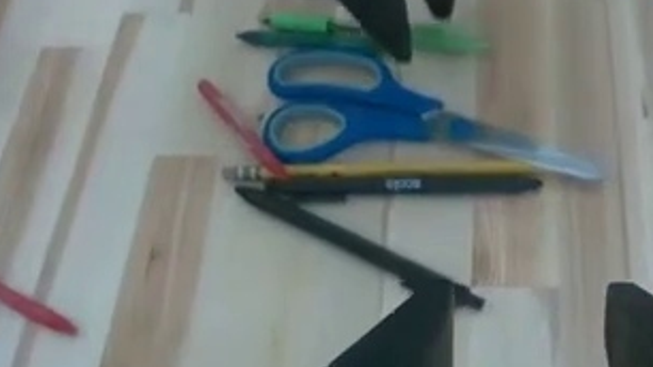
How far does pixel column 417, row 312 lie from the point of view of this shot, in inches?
3.6 inches
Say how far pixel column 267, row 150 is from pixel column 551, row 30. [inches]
7.0 inches
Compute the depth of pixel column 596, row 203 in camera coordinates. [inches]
13.3 inches
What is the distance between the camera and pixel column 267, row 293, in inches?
14.0 inches
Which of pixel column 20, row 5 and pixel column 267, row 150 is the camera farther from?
pixel column 20, row 5
